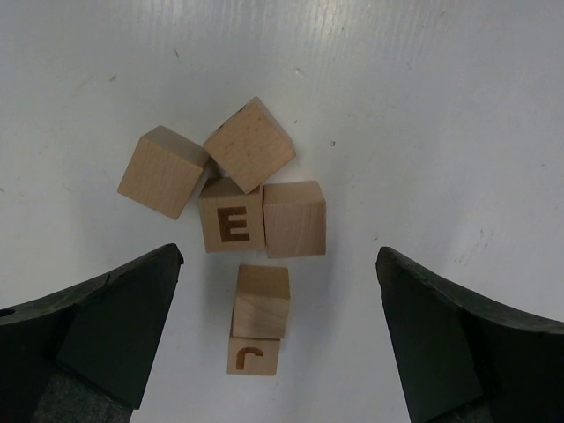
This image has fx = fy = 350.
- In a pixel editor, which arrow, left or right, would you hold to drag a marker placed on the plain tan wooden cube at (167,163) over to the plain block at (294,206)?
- right
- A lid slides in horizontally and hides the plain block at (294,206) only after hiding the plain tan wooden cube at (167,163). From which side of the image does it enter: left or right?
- left
